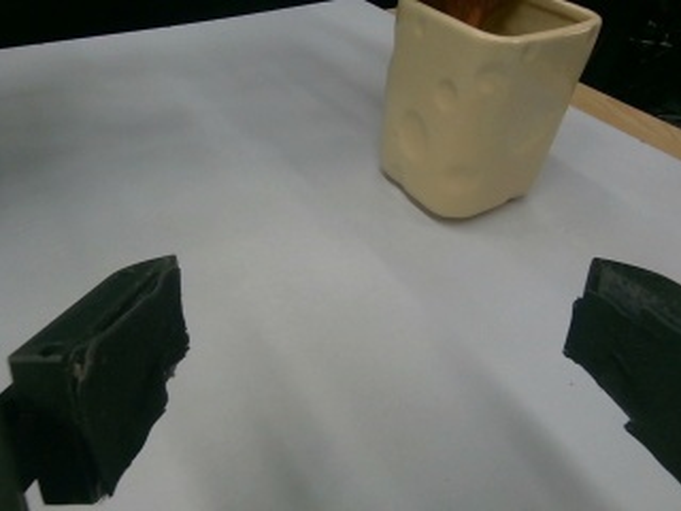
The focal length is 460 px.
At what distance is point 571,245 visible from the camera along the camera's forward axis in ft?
0.902

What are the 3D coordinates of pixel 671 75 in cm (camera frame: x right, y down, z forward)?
(112.0, -61.0, 157.6)

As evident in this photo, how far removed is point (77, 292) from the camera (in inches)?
9.03

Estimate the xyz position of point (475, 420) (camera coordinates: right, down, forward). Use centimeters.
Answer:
(5.6, 6.9, 19.3)

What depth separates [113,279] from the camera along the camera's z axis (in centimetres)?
8.0

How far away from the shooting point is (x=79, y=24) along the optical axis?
49.8cm

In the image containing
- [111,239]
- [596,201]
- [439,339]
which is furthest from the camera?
[596,201]

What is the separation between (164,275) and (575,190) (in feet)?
0.997

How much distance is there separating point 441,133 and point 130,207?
187 millimetres

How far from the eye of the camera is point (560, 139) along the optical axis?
0.364 metres

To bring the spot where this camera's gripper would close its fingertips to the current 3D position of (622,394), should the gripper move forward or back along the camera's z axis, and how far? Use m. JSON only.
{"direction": "back", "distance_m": 0.032}

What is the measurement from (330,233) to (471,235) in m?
0.084

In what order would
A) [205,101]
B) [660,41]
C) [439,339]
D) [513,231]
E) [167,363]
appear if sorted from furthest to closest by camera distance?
1. [660,41]
2. [205,101]
3. [513,231]
4. [439,339]
5. [167,363]

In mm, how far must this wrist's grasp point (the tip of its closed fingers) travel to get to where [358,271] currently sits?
138

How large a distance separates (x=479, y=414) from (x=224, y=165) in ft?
0.731

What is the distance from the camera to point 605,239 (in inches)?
11.05

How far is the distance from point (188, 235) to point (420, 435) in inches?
6.49

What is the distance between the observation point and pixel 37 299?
225mm

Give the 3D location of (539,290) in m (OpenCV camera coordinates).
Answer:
(0.106, 0.019, 0.247)

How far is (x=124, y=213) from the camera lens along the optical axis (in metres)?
0.274

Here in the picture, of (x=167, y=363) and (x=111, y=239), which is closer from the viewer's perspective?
(x=167, y=363)

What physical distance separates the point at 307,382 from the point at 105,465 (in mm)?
141

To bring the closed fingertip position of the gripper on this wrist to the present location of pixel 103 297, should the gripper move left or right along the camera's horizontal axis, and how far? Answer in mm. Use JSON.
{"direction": "left", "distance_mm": 45}

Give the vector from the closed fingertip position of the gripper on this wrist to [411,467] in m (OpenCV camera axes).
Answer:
(0.021, 0.075, 0.066)

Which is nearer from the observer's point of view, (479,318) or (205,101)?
(479,318)

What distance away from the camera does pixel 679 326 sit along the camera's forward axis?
69 millimetres

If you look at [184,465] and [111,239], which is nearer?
[184,465]
